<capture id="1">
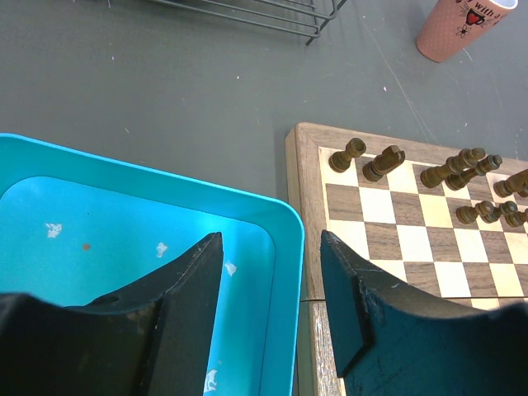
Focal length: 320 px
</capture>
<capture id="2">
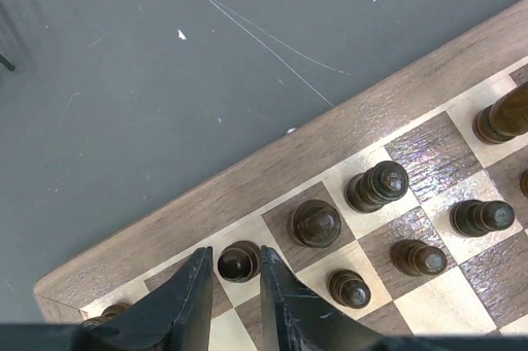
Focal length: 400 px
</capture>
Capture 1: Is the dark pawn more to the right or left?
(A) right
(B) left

(A)

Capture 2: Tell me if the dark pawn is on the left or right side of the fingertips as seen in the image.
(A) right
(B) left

(A)

